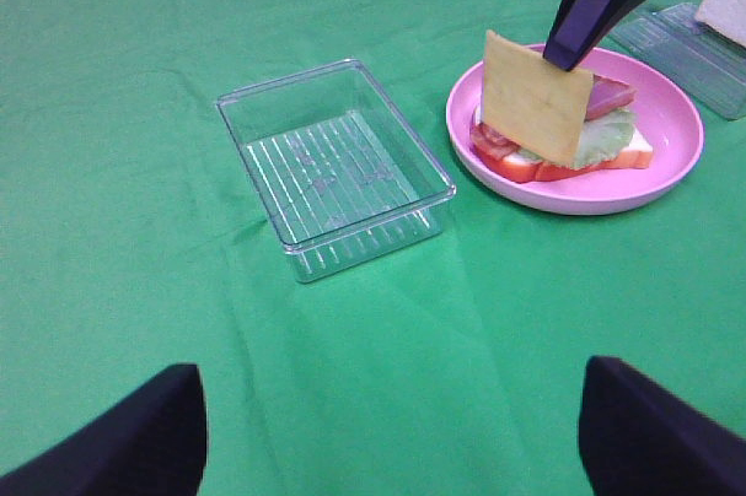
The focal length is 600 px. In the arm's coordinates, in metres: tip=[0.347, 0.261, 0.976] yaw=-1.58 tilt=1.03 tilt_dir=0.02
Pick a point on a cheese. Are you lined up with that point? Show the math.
Cheese: pixel (533, 101)
Going straight down, the gripper lands: below the picture
Offset right in the picture: about 0.104 m
Offset up in the picture: about 0.319 m
Picture right, in the arm's axes = (cos(yaw), sin(yaw)) = (cos(-1.58), sin(-1.58)) = (-0.009, -1.000)
Picture up, in the arm's axes = (-sin(yaw), cos(yaw)) = (1.000, -0.009)
Move = offset right * picture right + offset up * picture up = 0.104 * (-0.009, -1.000) + 0.319 * (1.000, -0.009) = (0.318, -0.107) m
Target = tip + move = (0.347, 0.261) + (0.318, -0.107) = (0.665, 0.154) m
Length of the move = sqrt(0.318^2 + (-0.107)^2) = 0.336 m
Lined up (within 0.02 m)? 0.336 >= 0.02, so no
